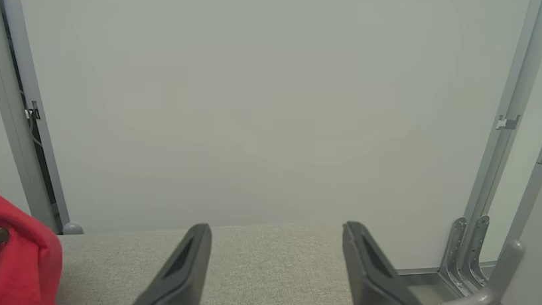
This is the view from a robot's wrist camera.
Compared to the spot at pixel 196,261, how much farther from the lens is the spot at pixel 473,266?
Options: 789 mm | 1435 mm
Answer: 789 mm
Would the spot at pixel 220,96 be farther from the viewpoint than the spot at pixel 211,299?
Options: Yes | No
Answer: Yes
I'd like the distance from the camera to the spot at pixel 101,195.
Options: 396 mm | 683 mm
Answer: 683 mm
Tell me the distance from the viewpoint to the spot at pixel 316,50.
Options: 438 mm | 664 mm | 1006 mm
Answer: 664 mm
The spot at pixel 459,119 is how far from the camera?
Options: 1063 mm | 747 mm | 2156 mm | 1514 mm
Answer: 747 mm
